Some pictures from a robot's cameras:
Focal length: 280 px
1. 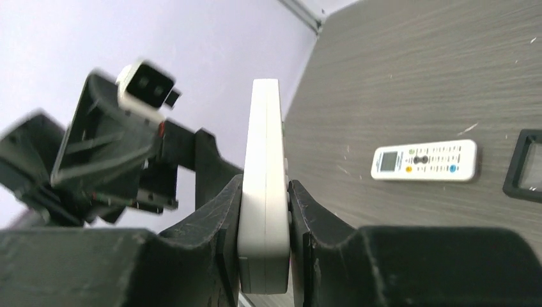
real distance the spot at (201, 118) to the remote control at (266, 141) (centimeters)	56.8
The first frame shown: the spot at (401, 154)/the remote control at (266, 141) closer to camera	remote control at (266, 141)
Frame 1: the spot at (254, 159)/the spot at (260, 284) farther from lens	spot at (254, 159)
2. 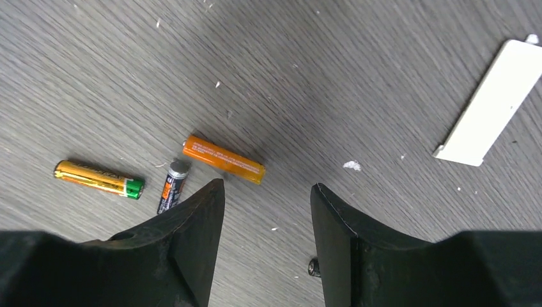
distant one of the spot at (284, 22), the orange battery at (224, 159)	orange battery at (224, 159)
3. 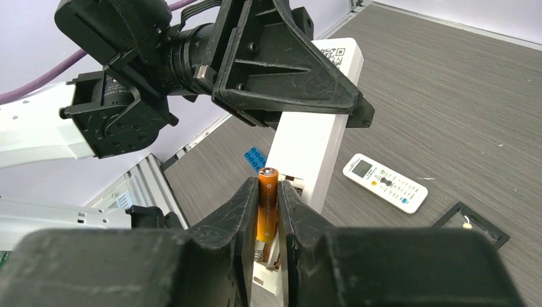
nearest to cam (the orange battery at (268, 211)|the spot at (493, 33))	orange battery at (268, 211)
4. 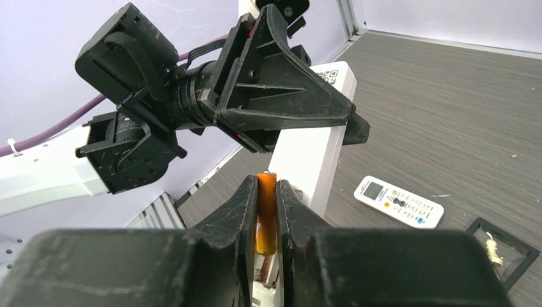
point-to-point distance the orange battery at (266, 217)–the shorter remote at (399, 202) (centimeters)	36.2
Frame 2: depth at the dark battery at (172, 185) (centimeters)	14.6
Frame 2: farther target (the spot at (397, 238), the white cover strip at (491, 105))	white cover strip at (491, 105)
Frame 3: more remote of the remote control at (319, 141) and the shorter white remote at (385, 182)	shorter white remote
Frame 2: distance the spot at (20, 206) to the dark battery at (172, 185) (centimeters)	9.8
